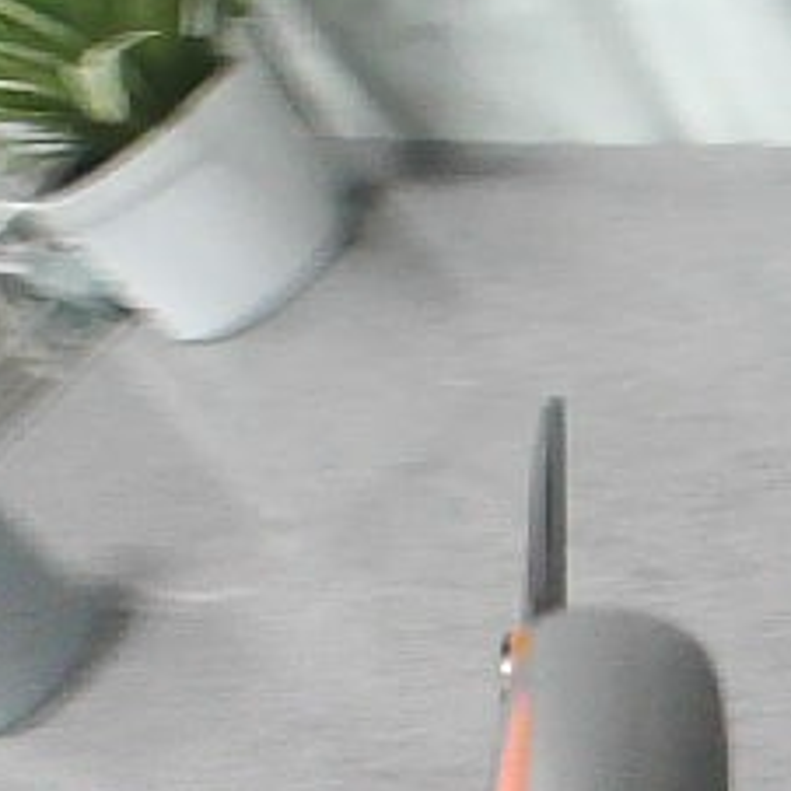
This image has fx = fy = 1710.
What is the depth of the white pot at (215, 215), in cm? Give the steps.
Actual size ≈ 15.8 cm
Edge pixels: (113, 285), (318, 140)
Size in the image = √((318 - 113)² + (285 - 140)²) = 251 px
Distance from the camera = focal length × actual size / size in the image = 1710 × 15.8 / 251 = 107.6 cm
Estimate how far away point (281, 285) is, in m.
1.08
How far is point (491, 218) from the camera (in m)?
1.02
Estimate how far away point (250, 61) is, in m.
1.03
